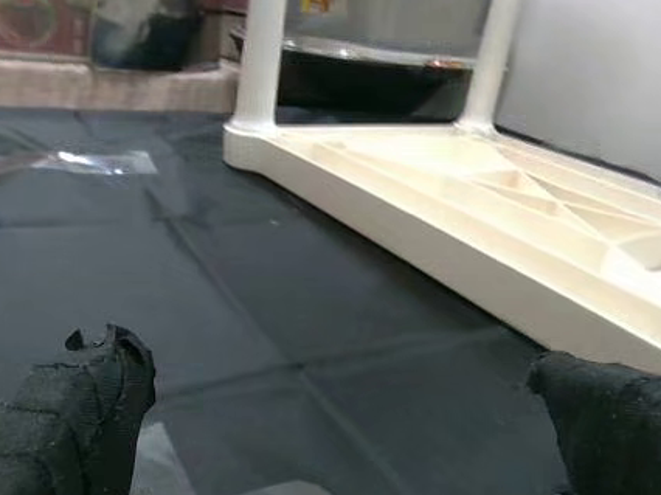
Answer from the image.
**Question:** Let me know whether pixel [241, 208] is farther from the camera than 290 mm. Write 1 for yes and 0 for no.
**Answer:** 1

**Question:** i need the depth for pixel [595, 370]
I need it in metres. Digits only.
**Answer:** 0.092

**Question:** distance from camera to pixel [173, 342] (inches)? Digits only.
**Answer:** 12.4

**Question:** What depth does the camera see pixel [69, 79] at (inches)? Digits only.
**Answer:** 39.3

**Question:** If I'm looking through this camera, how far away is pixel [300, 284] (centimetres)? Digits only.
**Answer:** 39.1

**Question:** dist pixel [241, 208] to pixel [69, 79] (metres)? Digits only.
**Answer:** 0.652

